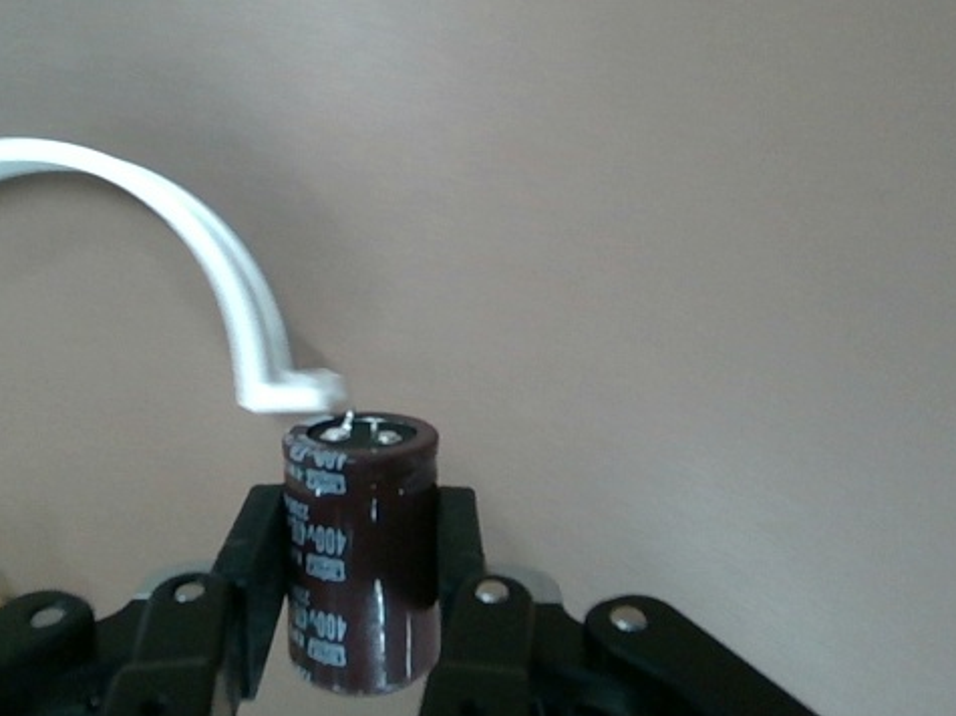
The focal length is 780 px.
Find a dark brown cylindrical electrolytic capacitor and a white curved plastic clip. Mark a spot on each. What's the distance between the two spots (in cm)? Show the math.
Dark brown cylindrical electrolytic capacitor: at (357, 550), depth ~ 13.5 cm
White curved plastic clip: at (33, 155), depth ~ 25.0 cm
Offset in the image plane ~ 14.1 cm
Depth offset = 25.0 - 13.5 = 11.5 cm
Total distance = sqrt(offset in the image plane**2 + depth offset**2) = sqrt(14.1**2 + 11.5**2) = 18.2 cm
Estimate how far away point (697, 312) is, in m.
0.260
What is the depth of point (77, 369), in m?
0.268
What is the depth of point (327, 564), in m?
0.137
